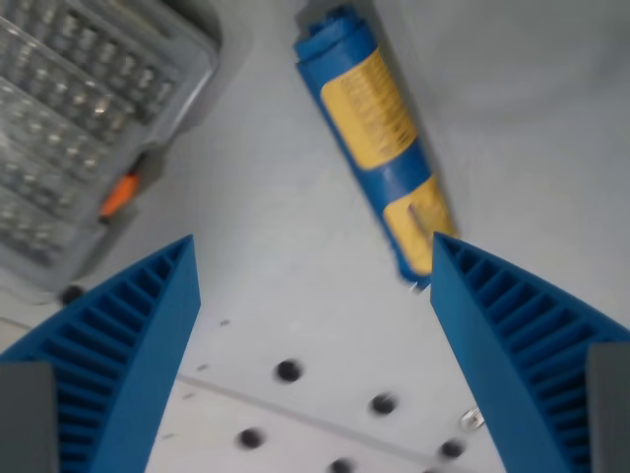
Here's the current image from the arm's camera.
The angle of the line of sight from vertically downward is 25°.
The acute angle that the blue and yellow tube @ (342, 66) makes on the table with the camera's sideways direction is 63°.
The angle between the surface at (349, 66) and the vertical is 85°.
